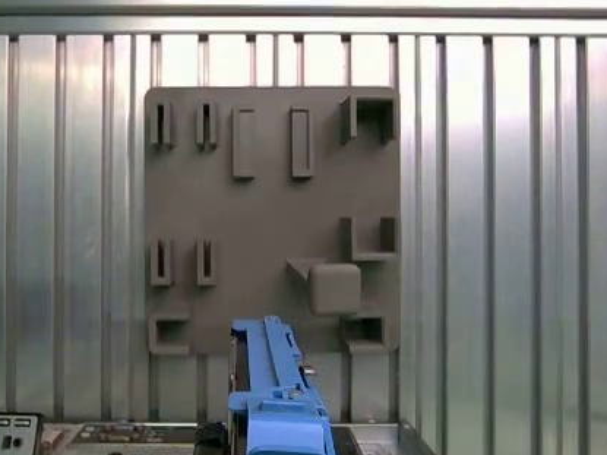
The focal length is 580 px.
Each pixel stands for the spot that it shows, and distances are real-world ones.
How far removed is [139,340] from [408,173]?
0.861ft

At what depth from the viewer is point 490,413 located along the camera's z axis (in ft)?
1.664

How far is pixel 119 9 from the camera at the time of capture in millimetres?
459

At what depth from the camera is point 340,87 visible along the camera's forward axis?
18.65 inches

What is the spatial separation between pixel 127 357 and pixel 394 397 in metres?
0.223

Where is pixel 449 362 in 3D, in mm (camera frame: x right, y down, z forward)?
(121, 112, 502)

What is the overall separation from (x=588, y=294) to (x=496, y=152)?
0.143m

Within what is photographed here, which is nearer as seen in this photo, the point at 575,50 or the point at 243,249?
the point at 243,249

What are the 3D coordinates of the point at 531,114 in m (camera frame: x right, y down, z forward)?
(0.190, -0.095, 0.504)

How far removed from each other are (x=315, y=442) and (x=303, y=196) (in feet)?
1.168

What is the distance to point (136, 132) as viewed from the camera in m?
0.463

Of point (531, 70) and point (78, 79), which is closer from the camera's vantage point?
point (78, 79)

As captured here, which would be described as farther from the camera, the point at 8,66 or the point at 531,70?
the point at 531,70

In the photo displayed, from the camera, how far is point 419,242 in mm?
496

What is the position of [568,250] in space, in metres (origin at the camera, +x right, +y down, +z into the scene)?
(0.221, 0.019, 0.512)

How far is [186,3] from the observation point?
463 millimetres

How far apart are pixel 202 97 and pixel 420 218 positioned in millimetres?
206

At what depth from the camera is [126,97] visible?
46.2 centimetres

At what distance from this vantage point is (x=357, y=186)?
0.478 m

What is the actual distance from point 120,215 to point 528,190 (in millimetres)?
341

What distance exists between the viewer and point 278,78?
476 mm
